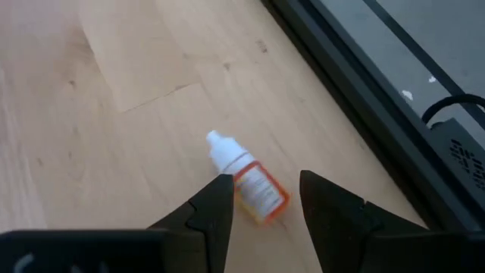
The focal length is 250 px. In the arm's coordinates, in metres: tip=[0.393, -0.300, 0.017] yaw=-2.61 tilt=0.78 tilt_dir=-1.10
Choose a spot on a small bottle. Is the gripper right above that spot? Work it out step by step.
Small bottle: at (261, 194)
Going straight down, the gripper lands at: (267, 179)
Offset right in the picture ≈ -0.003 m
Offset up in the picture ≈ -0.007 m
Picture right, in the arm's axes = (cos(yaw), sin(yaw)) = (cos(-2.61), sin(-2.61)) = (-0.862, -0.507)
Picture up, in the arm's axes = (-sin(yaw), cos(yaw)) = (0.507, -0.862)
Move = offset right · picture right + offset up · picture up = -0.003 · (-0.862, -0.507) + (-0.007) · (0.507, -0.862) = (-0.001, 0.008) m
New position = tip + move = (0.393, -0.300) + (-0.001, 0.008) = (0.392, -0.292) m
Distance to move = √((-0.001)² + 0.008²) = 0.008 m
Lined up (within 0.02 m)? 0.008 < 0.02, so yes
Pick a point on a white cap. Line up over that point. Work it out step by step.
White cap: at (228, 151)
Going straight down, the gripper lands at: (267, 179)
Offset right in the picture ≈ -0.017 m
Offset up in the picture ≈ 0.014 m
Picture right, in the arm's axes = (cos(yaw), sin(yaw)) = (cos(-2.61), sin(-2.61)) = (-0.862, -0.507)
Picture up, in the arm's axes = (-sin(yaw), cos(yaw)) = (0.507, -0.862)
Move = offset right · picture right + offset up · picture up = -0.017 · (-0.862, -0.507) + 0.014 · (0.507, -0.862) = (0.022, -0.003) m
New position = tip + move = (0.393, -0.300) + (0.022, -0.003) = (0.415, -0.303) m
Distance to move = √(0.022² + (-0.003)²) = 0.022 m
Lined up already (within 0.02 m)? 0.022 ≥ 0.02, so no
